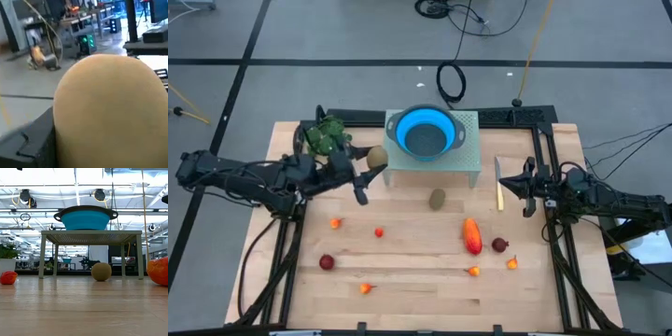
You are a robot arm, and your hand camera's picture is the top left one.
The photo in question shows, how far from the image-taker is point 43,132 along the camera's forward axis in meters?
0.08

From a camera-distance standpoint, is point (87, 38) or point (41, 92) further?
point (87, 38)

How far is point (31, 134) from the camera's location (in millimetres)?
76

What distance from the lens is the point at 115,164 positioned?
0.07m

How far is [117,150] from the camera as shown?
71mm

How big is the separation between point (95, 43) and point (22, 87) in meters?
1.82

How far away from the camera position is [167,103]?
0.08 m

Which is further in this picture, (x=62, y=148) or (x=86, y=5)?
(x=86, y=5)

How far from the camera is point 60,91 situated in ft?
0.27

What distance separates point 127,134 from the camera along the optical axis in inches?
2.80

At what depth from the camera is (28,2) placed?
4.73m

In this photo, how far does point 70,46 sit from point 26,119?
241.6cm

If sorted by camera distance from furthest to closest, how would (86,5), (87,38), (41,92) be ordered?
(86,5) → (87,38) → (41,92)

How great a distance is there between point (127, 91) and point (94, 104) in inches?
0.46

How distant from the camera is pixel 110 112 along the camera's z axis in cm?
7.2

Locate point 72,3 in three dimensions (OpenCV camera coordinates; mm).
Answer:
(-267, -1880, 5198)

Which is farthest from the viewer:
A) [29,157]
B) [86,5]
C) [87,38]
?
[86,5]

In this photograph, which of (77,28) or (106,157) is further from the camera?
(77,28)

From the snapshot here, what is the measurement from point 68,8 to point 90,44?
1036 millimetres

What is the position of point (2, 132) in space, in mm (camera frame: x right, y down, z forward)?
(-944, 563, 2687)

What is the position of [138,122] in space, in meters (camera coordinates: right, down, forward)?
(0.017, 0.012, 0.071)

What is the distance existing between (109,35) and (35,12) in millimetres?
1730
